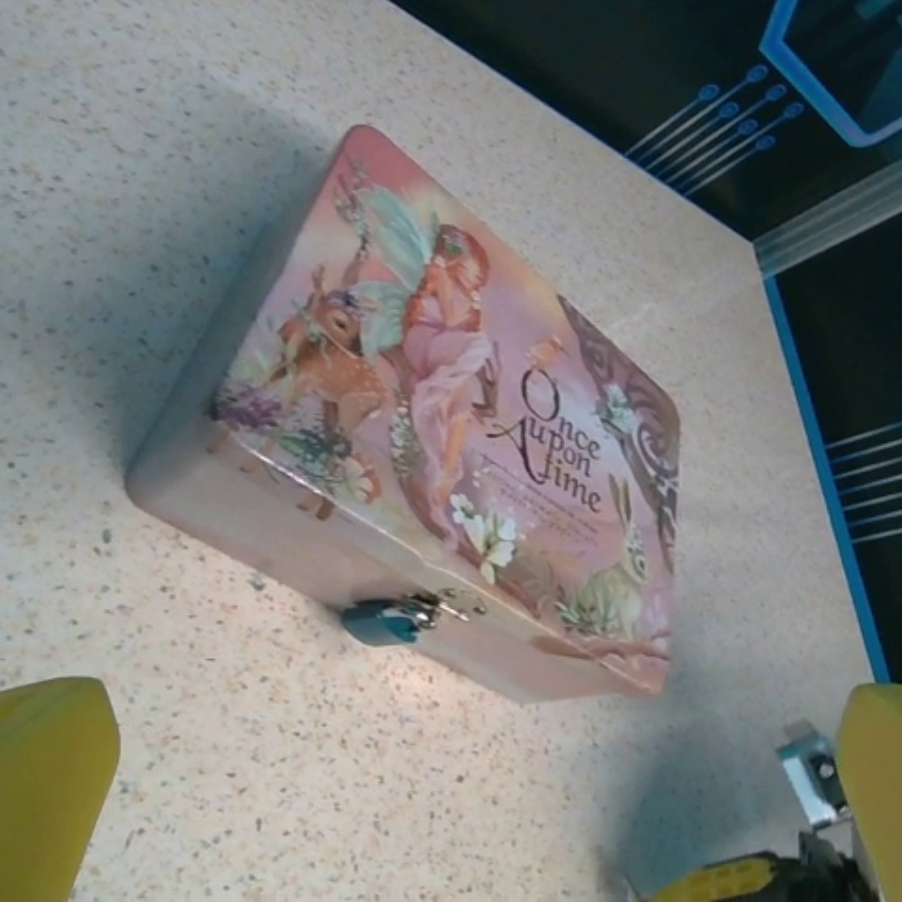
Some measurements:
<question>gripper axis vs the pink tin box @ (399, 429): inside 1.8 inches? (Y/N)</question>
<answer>N.</answer>
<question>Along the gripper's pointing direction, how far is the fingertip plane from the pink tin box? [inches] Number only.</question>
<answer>7.3</answer>
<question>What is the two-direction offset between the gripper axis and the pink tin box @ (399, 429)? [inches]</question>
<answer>left by 1.2 and down by 1.9</answer>
